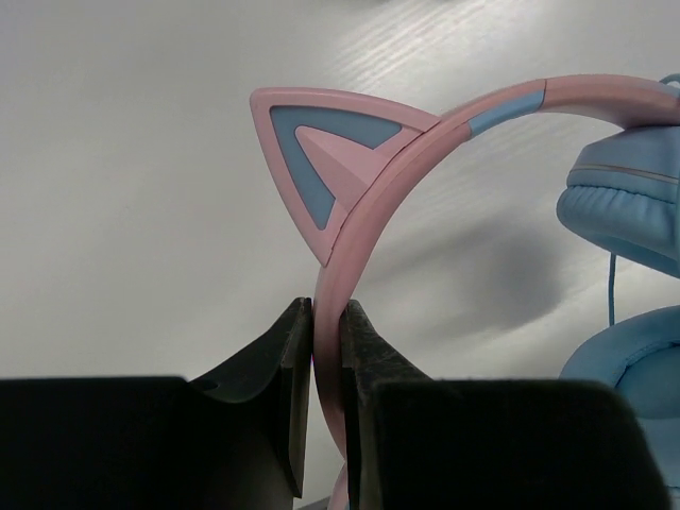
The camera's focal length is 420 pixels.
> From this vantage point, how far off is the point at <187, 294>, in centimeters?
Approximately 30.2 cm
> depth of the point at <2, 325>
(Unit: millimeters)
Approximately 323 mm
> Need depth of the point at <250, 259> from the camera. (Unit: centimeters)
Approximately 29.2 cm
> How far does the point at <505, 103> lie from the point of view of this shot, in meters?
Approximately 0.114 m
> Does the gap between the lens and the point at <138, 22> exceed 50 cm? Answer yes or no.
No
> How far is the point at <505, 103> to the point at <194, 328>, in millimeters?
Approximately 262 mm
